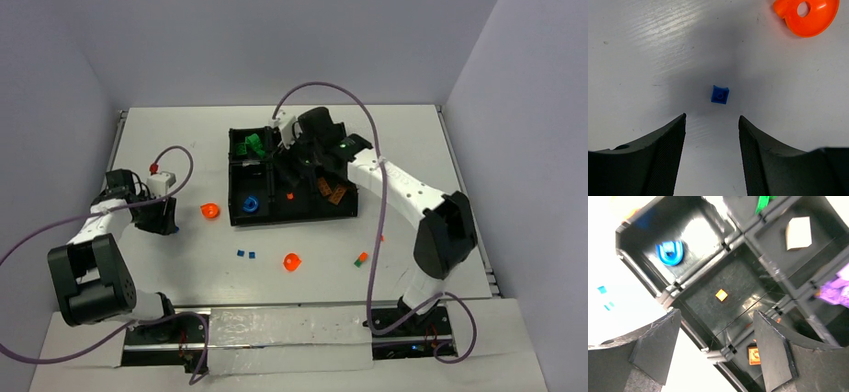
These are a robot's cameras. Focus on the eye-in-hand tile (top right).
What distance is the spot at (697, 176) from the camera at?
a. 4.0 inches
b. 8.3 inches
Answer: b
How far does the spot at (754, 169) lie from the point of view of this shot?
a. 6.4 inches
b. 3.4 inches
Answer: b
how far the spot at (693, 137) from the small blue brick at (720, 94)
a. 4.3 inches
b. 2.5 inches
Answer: b
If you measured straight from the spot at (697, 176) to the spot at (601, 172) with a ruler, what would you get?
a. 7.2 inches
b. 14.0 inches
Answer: a
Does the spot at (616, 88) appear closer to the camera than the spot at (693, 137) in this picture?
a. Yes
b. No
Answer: a
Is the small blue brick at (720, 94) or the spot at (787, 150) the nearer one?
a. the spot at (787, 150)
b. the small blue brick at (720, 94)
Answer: a
